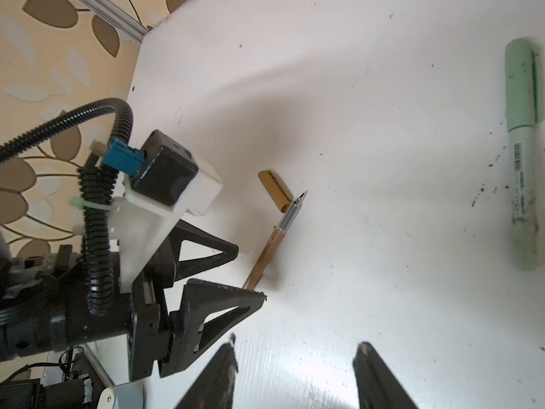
Q: Scanning the photo from top to bottom, which of the pale green pen seen at (x=524, y=110) or the tan pen seen at (x=280, y=230) would you reach last?
A: the tan pen
Q: Suppose a bug flipped the camera feed horizontally. Would the pale green pen seen at (x=524, y=110) then show up to the left or right of the tan pen seen at (x=280, y=230)?
A: left
Q: Turned upside down by a half turn, would the image show the pale green pen seen at (x=524, y=110) in its right half?
A: no
Q: Scrolling through this picture from its lower end, which of the pale green pen seen at (x=524, y=110) or the tan pen seen at (x=280, y=230) do you come across first?
A: the tan pen
Q: If a depth map placed the tan pen seen at (x=280, y=230) at the distance where the pale green pen seen at (x=524, y=110) really is, would the mapped distance for the tan pen seen at (x=280, y=230) be too low or too high?
A: too low
